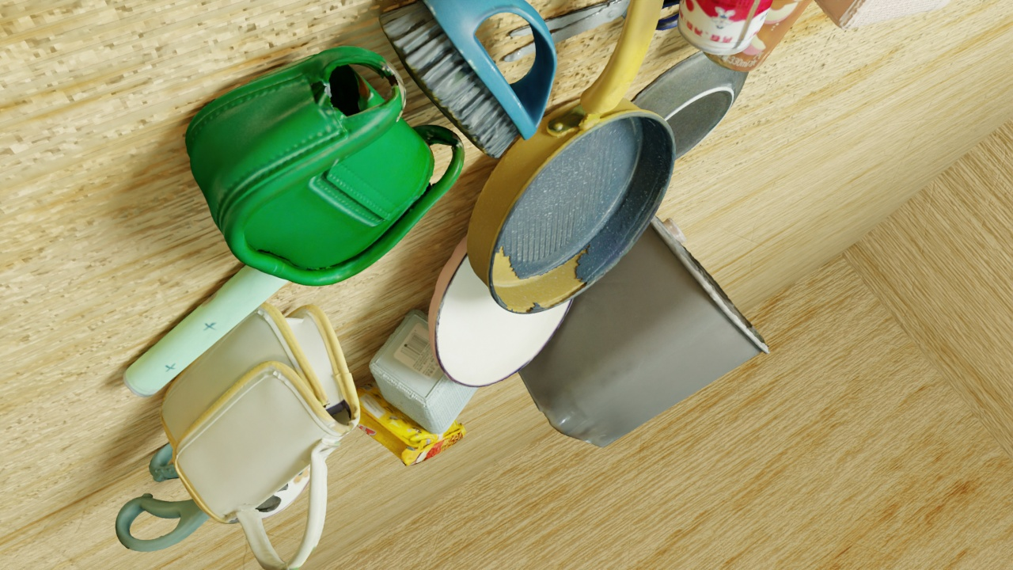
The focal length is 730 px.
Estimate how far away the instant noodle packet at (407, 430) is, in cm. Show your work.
Endpoints: (357, 388), (464, 435)
True size ~ 13.4 cm
Apparent size = sqrt((464 - 357)**2 + (435 - 388)**2) = 117 px
Distance from the camera = focal length * true size / apparent size = 730 * 13.4 / 117 = 83.6 cm
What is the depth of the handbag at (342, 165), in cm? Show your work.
Endpoints: (227, 246), (455, 133)
True size ~ 13.3 cm
Apparent size = sqrt((455 - 227)**2 + (246 - 133)**2) = 254 px
Distance from the camera = focal length * true size / apparent size = 730 * 13.3 / 254 = 38.2 cm
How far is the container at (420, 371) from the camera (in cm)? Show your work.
Endpoints: (386, 340), (466, 404)
True size ~ 10.8 cm
Apparent size = sqrt((466 - 386)**2 + (404 - 340)**2) = 102 px
Distance from the camera = focal length * true size / apparent size = 730 * 10.8 / 102 = 77.3 cm
